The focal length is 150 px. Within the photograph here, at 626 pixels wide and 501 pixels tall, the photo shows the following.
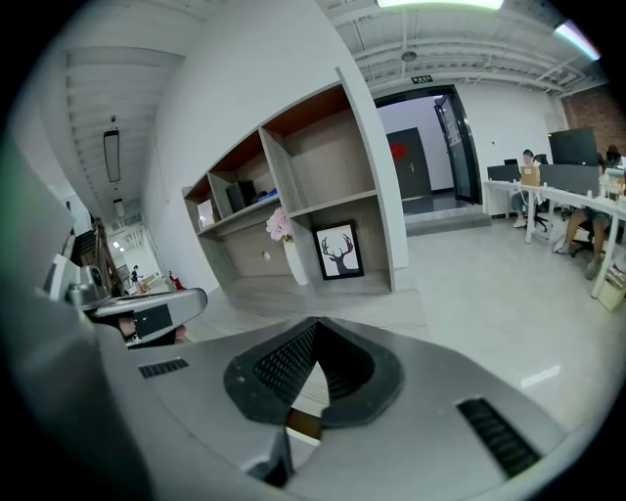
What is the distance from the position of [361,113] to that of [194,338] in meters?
0.91

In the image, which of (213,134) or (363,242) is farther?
(213,134)

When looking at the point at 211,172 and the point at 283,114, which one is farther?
the point at 211,172

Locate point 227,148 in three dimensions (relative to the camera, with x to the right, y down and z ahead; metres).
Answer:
(-0.433, -0.468, 0.564)

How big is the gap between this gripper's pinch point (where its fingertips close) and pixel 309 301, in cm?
37.0

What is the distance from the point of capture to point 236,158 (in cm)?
46.4

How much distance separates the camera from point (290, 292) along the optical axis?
1.785 ft

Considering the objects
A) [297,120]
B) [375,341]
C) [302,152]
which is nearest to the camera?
[375,341]

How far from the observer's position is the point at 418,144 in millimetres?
3172

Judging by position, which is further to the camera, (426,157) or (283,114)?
(426,157)

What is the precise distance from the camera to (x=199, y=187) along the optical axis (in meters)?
0.57

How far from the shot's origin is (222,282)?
2.485ft

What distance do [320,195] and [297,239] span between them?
0.564 ft

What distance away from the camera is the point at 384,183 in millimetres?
398

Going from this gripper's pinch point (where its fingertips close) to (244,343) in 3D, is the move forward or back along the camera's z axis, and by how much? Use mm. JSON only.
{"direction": "back", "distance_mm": 48}

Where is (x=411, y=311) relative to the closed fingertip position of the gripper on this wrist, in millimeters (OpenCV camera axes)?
(223, 99, 187)

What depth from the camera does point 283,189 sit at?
1.318 ft

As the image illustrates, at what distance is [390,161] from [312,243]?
0.36 meters

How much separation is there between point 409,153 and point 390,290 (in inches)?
185.87

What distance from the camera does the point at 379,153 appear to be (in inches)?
14.51

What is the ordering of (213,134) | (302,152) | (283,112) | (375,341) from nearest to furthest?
(375,341), (283,112), (302,152), (213,134)

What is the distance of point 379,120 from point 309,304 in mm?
590

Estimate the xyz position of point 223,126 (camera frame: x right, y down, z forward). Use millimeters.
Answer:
(-459, -579, 525)

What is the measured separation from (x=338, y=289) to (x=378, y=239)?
21.0cm

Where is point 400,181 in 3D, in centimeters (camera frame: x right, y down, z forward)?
(240.2, -188.3, 378.0)

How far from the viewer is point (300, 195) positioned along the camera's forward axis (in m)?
0.48

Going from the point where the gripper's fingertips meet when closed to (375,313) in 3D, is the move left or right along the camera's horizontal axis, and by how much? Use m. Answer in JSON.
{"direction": "right", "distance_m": 0.147}
